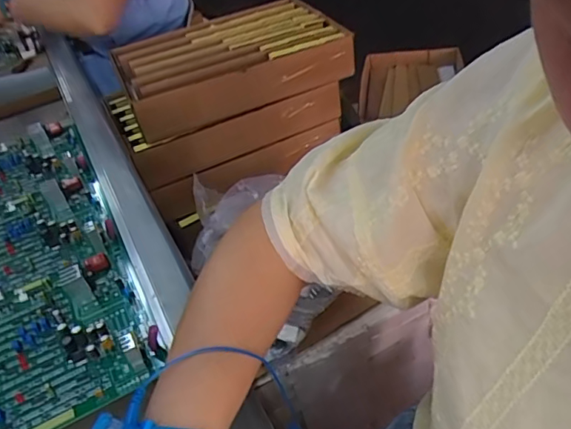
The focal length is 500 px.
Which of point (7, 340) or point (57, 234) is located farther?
point (57, 234)

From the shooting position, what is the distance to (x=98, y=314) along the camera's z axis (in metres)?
0.489

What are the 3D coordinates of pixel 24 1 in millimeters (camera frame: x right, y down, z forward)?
(-456, -371, 887)

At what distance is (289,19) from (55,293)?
61.8cm

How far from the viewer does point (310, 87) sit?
81.9 cm

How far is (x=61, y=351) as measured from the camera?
0.454 m

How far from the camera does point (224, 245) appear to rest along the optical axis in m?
0.377

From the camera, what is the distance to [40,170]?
2.281 ft

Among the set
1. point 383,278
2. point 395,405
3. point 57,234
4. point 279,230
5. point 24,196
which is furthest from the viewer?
point 395,405

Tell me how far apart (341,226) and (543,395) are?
5.77 inches

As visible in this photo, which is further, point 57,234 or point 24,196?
point 24,196

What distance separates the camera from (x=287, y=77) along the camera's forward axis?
79.1cm

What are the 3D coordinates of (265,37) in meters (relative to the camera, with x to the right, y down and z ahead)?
(-0.033, -0.298, 0.847)

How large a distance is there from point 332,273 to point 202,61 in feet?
1.785

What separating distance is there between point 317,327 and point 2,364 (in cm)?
36.7

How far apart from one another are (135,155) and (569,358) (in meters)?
0.639

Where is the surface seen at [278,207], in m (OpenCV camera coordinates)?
(-0.006, -0.006, 0.378)

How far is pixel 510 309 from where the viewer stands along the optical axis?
257 millimetres

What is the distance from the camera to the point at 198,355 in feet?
0.982

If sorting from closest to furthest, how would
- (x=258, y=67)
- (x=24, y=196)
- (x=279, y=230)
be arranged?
(x=279, y=230)
(x=24, y=196)
(x=258, y=67)

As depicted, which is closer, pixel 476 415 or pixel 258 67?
pixel 476 415

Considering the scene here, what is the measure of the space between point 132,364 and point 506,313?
0.313m

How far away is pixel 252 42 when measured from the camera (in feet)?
2.730
